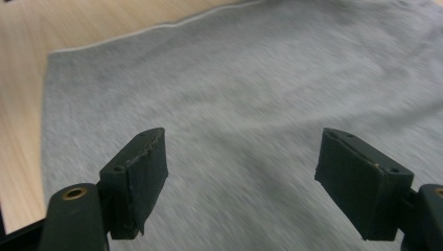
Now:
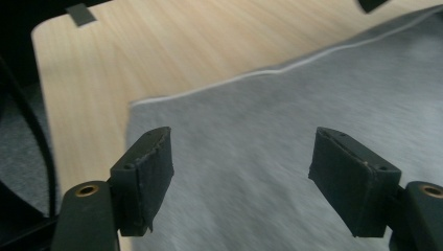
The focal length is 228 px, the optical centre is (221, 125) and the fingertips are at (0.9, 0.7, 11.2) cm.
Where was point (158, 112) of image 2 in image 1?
[72, 58]
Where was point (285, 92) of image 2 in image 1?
[178, 40]
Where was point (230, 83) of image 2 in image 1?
[134, 35]
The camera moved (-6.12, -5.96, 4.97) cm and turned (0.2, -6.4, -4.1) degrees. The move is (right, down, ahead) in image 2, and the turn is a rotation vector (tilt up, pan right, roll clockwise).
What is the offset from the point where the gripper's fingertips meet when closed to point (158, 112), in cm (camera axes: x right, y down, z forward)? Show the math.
In image 1: (72, 58)
Lens distortion: small
With the camera's turn undone = (72, 58) rotated by (-0.2, 6.4, 4.1) degrees = (111, 54)
Disparity in y = 54 - 112 = -58 px
Pixels from centre = 54 - 125 = -71 px
Depth = (focal length * move down - pixels from centre * move ahead) / disparity = (228 * (-5.96) - (-71) * 4.97) / (-58) = (-1358.88 - (-352.87)) / (-58) = -1006.01 / (-58) = 17.3 cm
Right of the camera = (x - centre x) * depth / focal length = (158 - 221) * 17.3 / 228 = -4.8 cm
Down from the camera = (y - centre y) * depth / focal length = (112 - 125) * 17.3 / 228 = -1.0 cm
Offset = (right, down, depth) - fingertips = (-4.8, -1.0, 17.3) - (0.9, 0.7, 11.2) = (-5.7, -1.7, 6.1) cm
If I closed now, would that point be between the fingertips? no
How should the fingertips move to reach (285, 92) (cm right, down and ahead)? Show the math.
In image 1: (178, 40)
Lens distortion: small
With the camera's turn undone = (178, 40) rotated by (-0.2, 6.4, 4.1) degrees = (210, 40)
Disparity in x = 210 - 285 = -75 px
Pixels from centre = 210 - 221 = -11 px
Depth = (focal length * move right - pixels from centre * move ahead) / disparity = (228 * (-6.12) - (-11) * 4.97) / (-75) = (-1395.36 - (-54.67)) / (-75) = -1340.69 / (-75) = 17.9 cm
Right of the camera = (x - centre x) * depth / focal length = (285 - 221) * 17.9 / 228 = 5.0 cm
Down from the camera = (y - centre y) * depth / focal length = (92 - 125) * 17.9 / 228 = -2.6 cm
Offset = (right, down, depth) - fingertips = (5.0, -2.6, 17.9) - (0.9, 0.7, 11.2) = (4.1, -3.3, 6.7) cm
If I closed now, would that point be between the fingertips? no
